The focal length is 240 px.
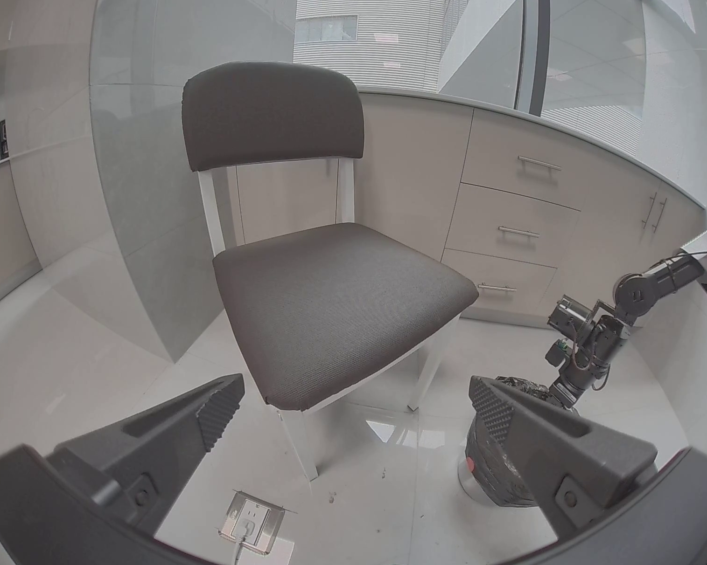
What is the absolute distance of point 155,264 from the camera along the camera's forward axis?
1.805ft

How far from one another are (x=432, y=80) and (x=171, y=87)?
3.625 feet

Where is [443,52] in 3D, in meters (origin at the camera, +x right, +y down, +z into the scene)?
(0.432, -1.074, 0.797)

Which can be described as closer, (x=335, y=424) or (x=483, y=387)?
(x=483, y=387)

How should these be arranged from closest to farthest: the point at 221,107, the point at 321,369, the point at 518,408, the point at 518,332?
the point at 518,408
the point at 321,369
the point at 221,107
the point at 518,332

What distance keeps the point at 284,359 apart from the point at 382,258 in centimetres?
26.2

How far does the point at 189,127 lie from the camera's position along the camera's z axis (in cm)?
30.6

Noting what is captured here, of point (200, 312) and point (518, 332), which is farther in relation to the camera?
point (518, 332)

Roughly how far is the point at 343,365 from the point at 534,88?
4.342 ft

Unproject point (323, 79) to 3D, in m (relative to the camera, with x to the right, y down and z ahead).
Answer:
(-0.064, -0.423, 0.401)

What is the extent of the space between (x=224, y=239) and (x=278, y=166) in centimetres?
35.1

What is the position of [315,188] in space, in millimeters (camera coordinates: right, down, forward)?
(-125, -307, 745)

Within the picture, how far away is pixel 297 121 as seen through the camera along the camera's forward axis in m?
0.41

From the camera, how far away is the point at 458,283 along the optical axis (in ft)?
1.27

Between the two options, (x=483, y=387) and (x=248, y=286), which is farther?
(x=248, y=286)

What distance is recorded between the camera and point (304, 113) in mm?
411

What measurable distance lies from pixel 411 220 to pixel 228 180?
0.67 metres

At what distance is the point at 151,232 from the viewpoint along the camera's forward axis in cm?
51.4

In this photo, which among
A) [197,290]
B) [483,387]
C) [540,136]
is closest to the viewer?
[483,387]

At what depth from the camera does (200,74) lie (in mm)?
277

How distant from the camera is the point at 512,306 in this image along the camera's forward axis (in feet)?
2.82

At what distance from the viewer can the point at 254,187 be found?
30.36 inches

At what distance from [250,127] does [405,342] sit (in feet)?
1.45
